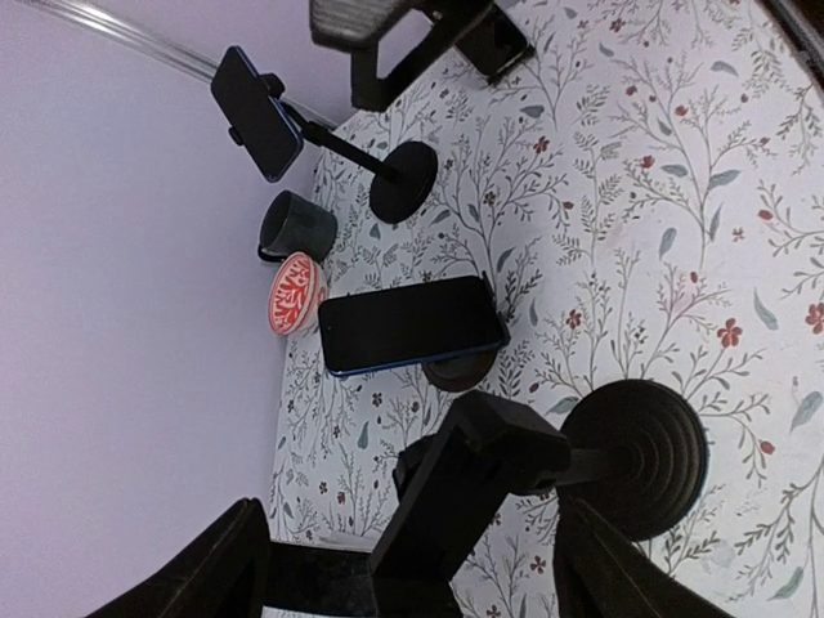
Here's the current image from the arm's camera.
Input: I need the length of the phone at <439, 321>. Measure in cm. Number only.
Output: 14.6
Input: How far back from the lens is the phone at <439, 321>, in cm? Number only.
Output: 35.7
